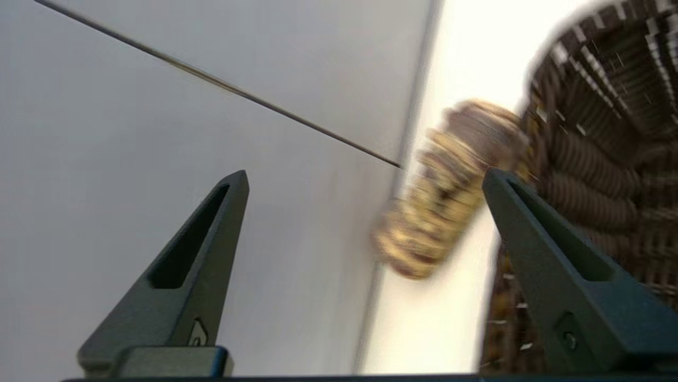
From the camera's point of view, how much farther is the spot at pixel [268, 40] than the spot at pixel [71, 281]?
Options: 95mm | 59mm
59mm
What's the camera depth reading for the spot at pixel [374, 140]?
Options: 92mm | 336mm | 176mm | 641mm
336mm
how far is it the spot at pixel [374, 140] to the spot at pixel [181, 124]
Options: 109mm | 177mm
177mm
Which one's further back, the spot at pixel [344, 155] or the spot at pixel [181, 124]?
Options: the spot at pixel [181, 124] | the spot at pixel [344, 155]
the spot at pixel [344, 155]
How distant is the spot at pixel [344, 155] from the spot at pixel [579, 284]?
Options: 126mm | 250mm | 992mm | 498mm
250mm
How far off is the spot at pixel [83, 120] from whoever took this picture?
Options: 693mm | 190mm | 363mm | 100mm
190mm
